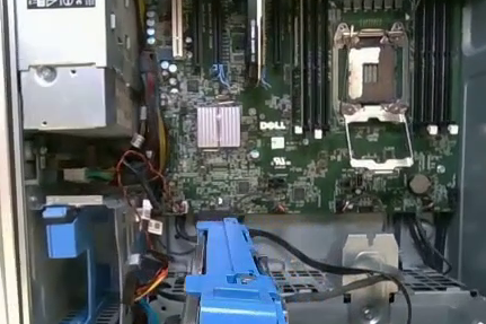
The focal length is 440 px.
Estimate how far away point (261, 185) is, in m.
0.470
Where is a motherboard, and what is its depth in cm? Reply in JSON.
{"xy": [302, 42], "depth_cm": 45.2}
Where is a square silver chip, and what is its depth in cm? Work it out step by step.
Location: (217, 122)
Edge pixels: (197, 127), (240, 127)
Apparent size = 240 - 197 = 43 px
Actual size ~ 4.5 cm
Depth = focal length * actual size / apparent size = 440 * 4.5 / 43 = 46.0 cm
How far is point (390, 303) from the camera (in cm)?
39.3
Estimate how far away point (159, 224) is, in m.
0.442
